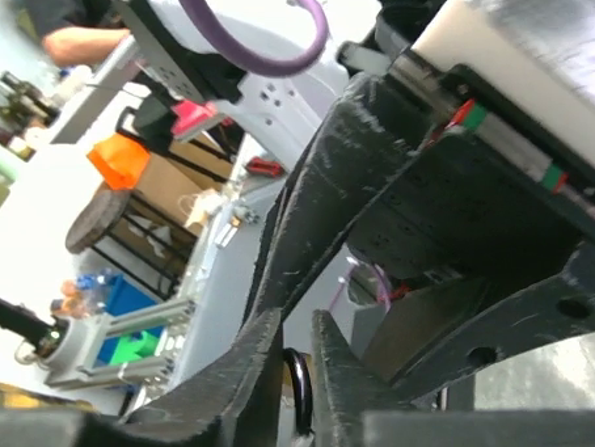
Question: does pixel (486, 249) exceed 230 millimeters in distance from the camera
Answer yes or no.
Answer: No.

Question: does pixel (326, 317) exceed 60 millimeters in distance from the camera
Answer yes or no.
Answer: Yes.

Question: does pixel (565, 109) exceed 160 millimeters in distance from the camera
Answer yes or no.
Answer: No.

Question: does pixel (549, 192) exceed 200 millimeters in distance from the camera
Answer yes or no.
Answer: No.

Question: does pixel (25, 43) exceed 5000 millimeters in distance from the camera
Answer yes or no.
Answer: No.

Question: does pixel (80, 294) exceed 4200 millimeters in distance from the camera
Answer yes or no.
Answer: No.

